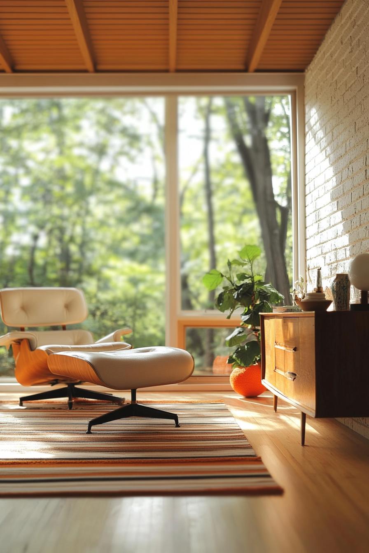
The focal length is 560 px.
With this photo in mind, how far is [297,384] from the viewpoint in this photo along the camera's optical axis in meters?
2.69

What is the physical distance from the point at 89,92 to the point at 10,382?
2539 millimetres

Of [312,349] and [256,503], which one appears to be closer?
[256,503]

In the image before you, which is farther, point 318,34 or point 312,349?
point 318,34

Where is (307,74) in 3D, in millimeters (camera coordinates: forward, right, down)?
(4441, 982, -1609)

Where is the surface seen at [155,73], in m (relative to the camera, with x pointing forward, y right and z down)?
(4.63, -0.24, -1.69)

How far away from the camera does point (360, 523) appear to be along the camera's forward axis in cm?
166

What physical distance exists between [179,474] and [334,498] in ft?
1.89

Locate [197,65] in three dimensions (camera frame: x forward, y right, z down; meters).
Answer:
(4.54, 0.11, -1.72)

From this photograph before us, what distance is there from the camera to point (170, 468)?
221 centimetres

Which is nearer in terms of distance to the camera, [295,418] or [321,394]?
[321,394]

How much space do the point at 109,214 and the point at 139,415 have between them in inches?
188

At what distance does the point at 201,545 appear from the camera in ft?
4.91

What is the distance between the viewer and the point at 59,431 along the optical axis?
2936 millimetres

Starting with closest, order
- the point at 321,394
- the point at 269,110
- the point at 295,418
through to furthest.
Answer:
the point at 321,394, the point at 295,418, the point at 269,110

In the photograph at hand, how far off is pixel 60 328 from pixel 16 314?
1.55 metres

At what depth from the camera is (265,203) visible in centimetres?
488

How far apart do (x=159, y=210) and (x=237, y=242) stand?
1942mm

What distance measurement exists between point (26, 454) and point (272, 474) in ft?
3.49

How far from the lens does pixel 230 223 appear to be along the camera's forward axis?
6090 mm

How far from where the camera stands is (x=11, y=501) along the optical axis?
6.13 feet

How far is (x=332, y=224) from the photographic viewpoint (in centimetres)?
363

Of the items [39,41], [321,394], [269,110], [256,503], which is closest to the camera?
[256,503]
